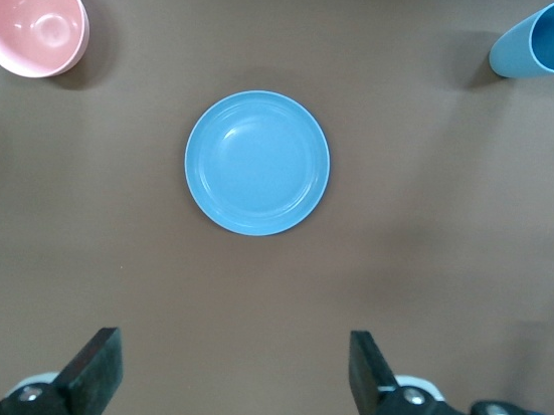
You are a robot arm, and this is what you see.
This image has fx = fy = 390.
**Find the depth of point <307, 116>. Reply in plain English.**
Seen from the camera, point <307, 116> lies at a depth of 52.8 cm.

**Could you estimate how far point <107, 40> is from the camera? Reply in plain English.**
The distance from the camera to point <107, 40> is 52.4 cm.

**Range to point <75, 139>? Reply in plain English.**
In this image, the depth of point <75, 139> is roughly 54.6 cm.

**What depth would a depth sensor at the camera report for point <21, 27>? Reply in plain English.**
In camera coordinates, point <21, 27> has a depth of 50.9 cm.

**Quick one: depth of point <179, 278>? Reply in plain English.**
In this image, the depth of point <179, 278> is roughly 58.2 cm.

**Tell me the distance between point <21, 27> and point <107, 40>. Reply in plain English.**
The Euclidean distance from point <21, 27> to point <107, 40> measures 11.4 cm.

